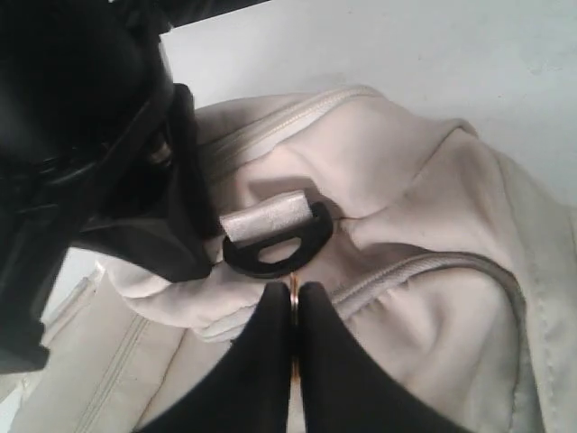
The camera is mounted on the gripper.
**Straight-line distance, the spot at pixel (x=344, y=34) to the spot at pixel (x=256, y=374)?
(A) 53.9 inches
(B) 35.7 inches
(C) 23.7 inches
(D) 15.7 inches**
(D)

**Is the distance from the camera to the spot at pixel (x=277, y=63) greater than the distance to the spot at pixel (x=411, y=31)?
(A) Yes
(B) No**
(A)

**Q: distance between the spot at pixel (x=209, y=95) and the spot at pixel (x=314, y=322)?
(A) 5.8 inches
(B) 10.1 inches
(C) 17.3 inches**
(C)

